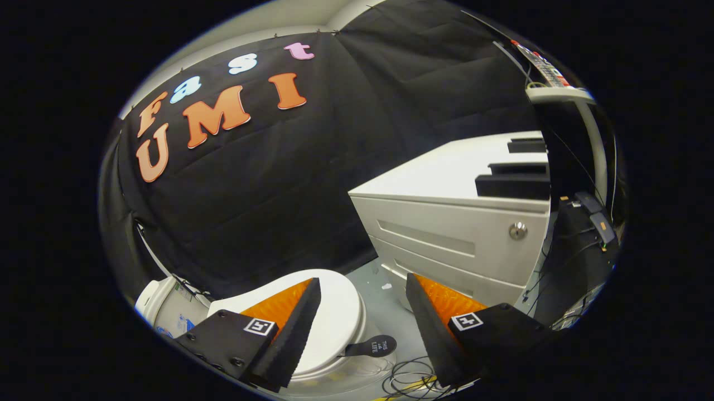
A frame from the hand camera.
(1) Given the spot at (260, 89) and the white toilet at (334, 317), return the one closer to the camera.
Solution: white toilet at (334, 317)
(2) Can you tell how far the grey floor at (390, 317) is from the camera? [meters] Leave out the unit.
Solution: 0.712
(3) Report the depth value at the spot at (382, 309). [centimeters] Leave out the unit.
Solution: 77.7
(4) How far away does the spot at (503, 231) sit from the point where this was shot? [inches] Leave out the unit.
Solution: 6.6
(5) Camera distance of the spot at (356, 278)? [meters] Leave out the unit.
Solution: 1.075
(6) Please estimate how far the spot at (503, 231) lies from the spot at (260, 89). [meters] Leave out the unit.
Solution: 1.282
